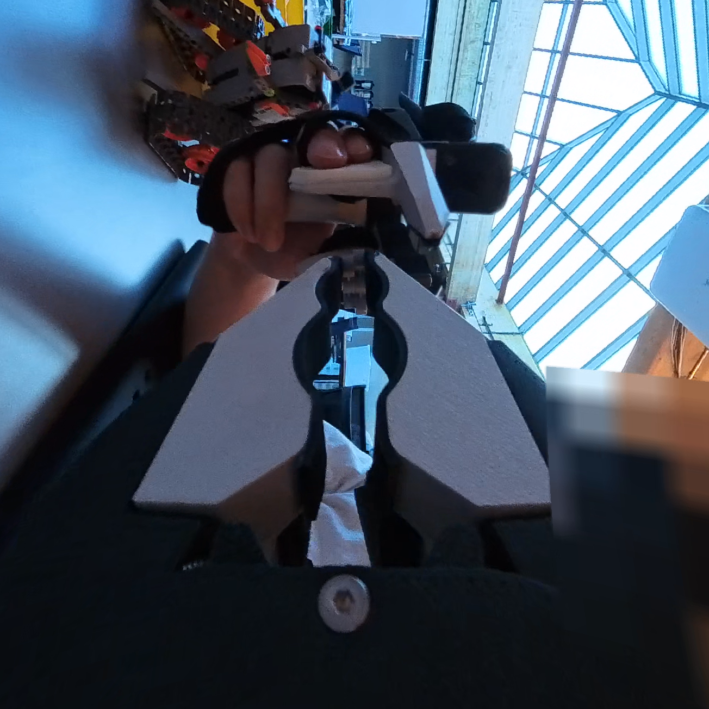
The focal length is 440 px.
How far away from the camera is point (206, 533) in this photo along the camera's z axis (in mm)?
66

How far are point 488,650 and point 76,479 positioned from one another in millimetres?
62

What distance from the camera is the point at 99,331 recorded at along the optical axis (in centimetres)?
31.0

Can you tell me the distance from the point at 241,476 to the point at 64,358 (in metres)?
0.259

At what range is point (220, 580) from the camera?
0.056 metres

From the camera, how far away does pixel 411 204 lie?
6.04 inches

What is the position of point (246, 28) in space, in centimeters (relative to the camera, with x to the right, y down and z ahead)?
(-10.3, -30.6, 37.1)

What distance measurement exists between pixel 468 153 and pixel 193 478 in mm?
261

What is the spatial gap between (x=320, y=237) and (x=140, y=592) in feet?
0.681

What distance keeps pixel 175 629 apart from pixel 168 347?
353mm

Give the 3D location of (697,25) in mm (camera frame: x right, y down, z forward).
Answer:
(3592, -3475, 4156)

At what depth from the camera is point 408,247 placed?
19.5 cm

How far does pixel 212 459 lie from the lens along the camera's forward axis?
7.4 centimetres

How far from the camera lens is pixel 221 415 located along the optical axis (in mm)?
81

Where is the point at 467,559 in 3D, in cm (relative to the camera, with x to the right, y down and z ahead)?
(1.5, 2.6, 6.1)

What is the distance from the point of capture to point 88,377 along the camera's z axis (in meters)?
0.300

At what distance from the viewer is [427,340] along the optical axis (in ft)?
0.316
